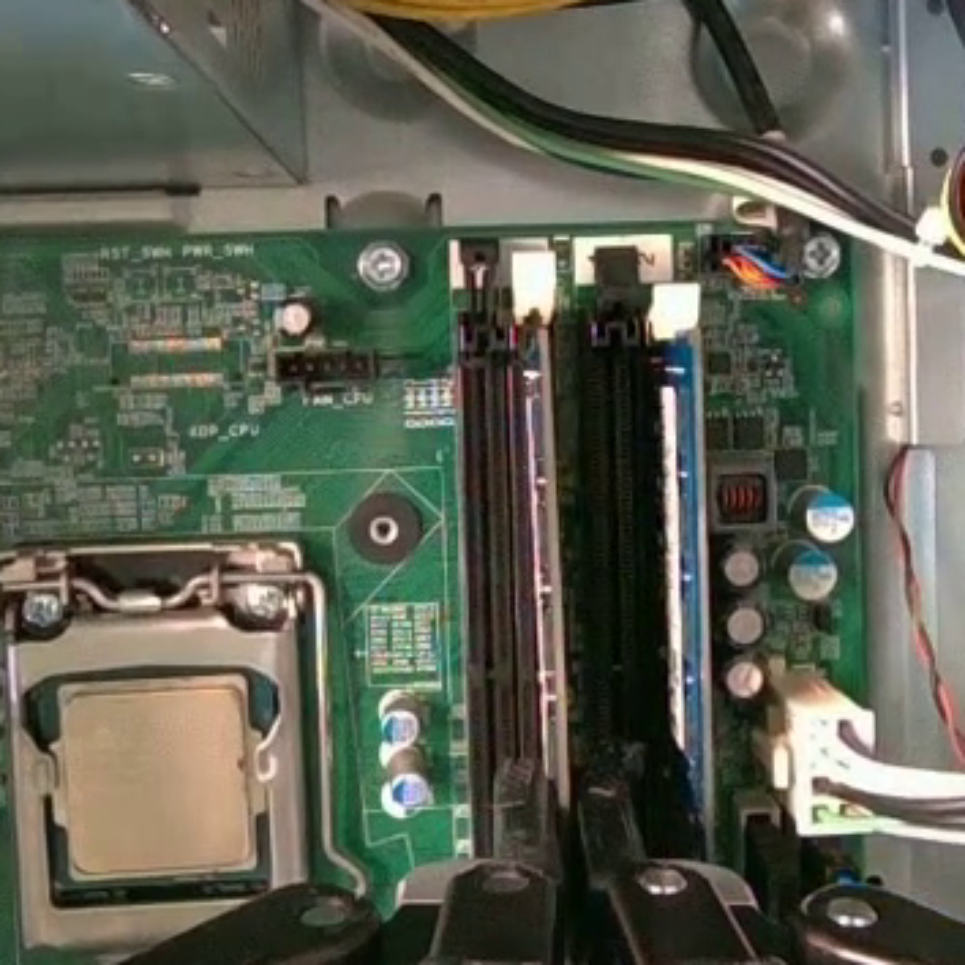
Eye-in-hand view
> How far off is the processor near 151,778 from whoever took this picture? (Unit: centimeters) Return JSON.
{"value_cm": 17.3}
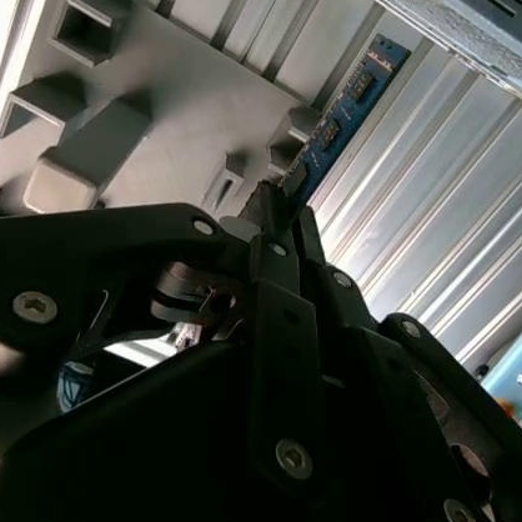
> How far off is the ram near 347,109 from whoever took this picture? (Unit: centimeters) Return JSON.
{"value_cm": 15.1}
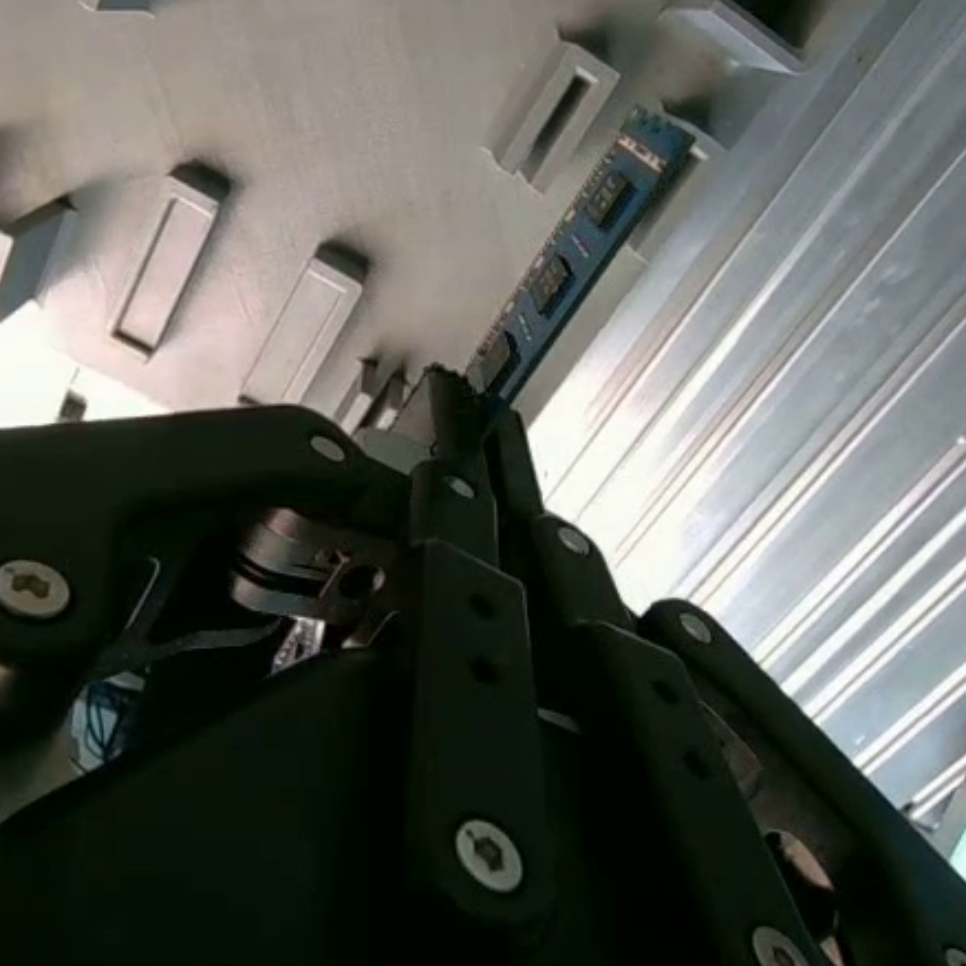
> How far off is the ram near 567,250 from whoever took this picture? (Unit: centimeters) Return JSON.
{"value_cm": 15.4}
